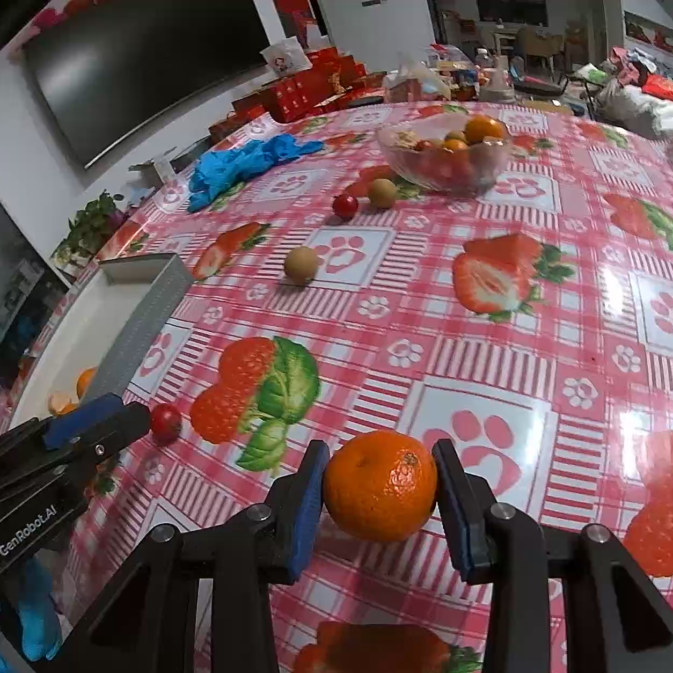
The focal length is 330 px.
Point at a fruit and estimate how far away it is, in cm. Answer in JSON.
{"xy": [382, 478], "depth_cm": 9.3}
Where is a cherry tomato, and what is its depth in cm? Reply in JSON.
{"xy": [165, 415], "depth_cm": 16.8}
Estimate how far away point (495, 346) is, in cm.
16.7
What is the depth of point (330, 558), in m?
0.13
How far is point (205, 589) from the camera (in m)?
0.13
